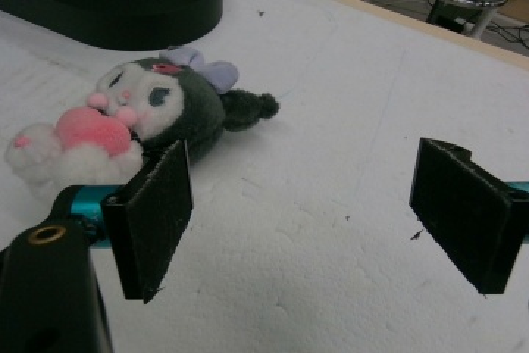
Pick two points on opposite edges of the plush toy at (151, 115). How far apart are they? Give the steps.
Actual span ≈ 10.7 cm
Endpoints: (9, 163), (229, 89)
Span in pixels = √((229 − 9)² + (163 − 89)²) = 232 px
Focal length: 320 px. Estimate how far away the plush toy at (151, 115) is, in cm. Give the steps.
Depth = focal length × actual span ÷ span in pixels = 320 × 10.7 ÷ 232 = 14.8 cm
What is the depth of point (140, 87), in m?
0.154
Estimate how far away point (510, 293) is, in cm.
16.8
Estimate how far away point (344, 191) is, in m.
0.195
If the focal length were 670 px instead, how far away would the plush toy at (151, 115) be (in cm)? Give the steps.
Depth = focal length × actual span ÷ span in pixels = 670 × 10.7 ÷ 232 = 30.9 cm
